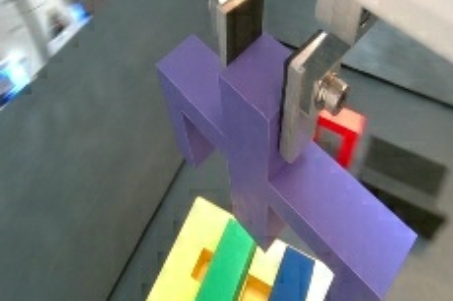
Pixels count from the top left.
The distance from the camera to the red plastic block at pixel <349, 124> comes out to 0.464 meters.
